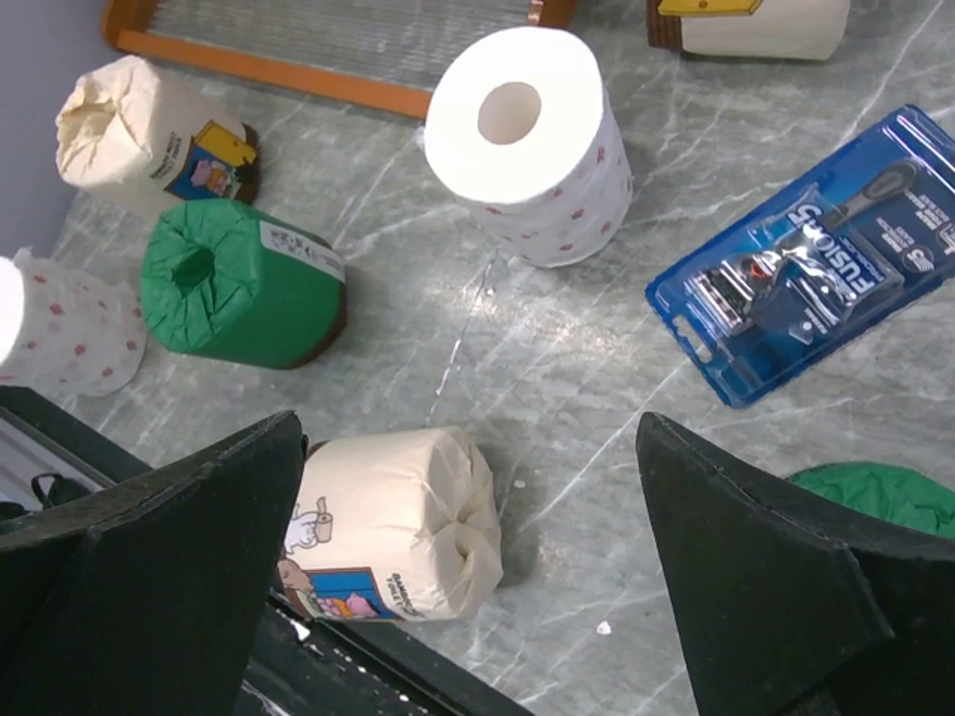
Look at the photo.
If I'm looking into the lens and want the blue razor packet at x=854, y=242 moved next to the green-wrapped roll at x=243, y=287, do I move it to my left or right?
Right
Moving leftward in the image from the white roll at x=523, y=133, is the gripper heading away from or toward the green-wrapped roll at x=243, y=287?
Toward
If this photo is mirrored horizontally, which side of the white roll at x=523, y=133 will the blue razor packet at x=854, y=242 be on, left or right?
Left
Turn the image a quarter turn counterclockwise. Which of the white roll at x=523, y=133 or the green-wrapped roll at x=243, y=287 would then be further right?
The green-wrapped roll
